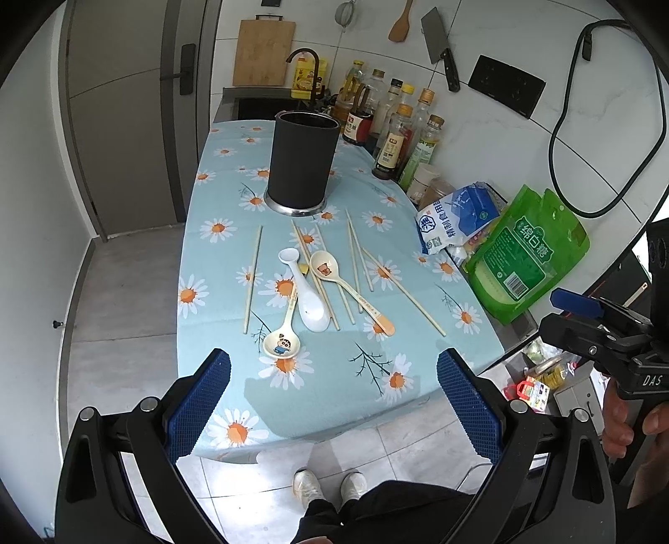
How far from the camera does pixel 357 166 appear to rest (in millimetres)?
628

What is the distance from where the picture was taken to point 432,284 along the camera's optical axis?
0.415 m

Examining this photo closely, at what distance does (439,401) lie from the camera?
1.193 m

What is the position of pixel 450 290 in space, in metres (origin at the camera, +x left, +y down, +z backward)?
(-0.199, 0.018, -0.418)

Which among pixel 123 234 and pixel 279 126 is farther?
pixel 123 234

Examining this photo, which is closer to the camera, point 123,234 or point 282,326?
point 282,326

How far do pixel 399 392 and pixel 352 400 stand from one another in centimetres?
6.0

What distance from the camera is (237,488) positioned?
0.743m

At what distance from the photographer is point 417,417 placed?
111.9 centimetres

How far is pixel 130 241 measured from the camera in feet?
4.381

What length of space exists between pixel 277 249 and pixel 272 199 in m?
0.117

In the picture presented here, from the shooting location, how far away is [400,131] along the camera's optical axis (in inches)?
20.75

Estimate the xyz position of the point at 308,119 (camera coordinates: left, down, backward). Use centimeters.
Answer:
(4.9, -28.6, -39.8)

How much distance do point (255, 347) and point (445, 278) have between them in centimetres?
33.4

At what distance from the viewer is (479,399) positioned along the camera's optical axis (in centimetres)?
7.2

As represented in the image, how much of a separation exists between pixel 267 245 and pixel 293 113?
0.238 m

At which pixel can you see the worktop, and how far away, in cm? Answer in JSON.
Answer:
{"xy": [217, 258], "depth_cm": 34.9}

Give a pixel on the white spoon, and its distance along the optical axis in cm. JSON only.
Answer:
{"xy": [307, 299], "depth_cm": 31.6}

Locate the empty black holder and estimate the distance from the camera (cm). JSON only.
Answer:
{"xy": [302, 161], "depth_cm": 37.1}

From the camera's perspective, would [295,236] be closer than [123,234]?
Yes
